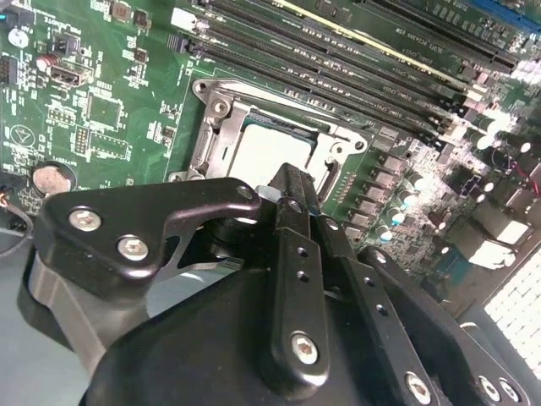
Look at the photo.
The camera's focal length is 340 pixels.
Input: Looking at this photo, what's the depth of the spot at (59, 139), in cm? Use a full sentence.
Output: The spot at (59, 139) is at a depth of 18.8 cm.
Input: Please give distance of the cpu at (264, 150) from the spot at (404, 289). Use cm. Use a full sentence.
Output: The 3D distance between the cpu at (264, 150) and the spot at (404, 289) comes to 11.1 cm.
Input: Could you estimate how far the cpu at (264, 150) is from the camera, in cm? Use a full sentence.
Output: In camera coordinates, the cpu at (264, 150) has a depth of 18.9 cm.
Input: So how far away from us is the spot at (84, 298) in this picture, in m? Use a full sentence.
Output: Measured from the camera, the spot at (84, 298) is 0.066 m away.
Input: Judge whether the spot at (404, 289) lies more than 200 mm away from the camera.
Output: no
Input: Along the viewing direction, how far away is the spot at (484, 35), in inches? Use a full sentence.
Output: The estimated depth of the spot at (484, 35) from the camera is 6.8 in.
